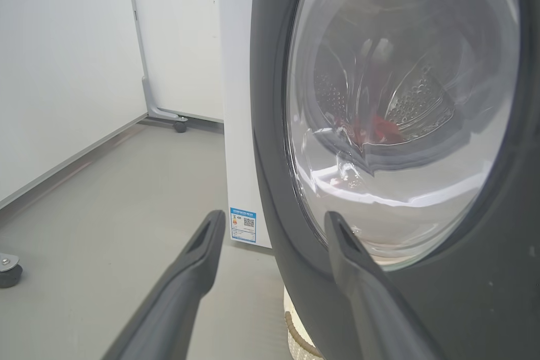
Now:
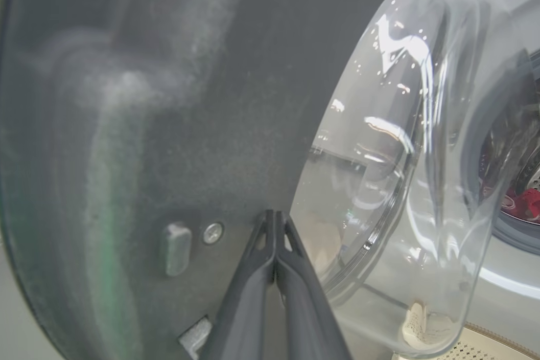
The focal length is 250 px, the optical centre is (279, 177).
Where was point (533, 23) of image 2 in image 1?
out of view
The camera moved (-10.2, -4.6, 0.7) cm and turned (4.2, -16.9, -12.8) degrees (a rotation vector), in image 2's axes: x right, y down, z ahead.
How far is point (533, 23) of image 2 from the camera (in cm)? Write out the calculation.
In image 1: out of view, so can't triangulate
Estimated depth ≈ 28.0 cm
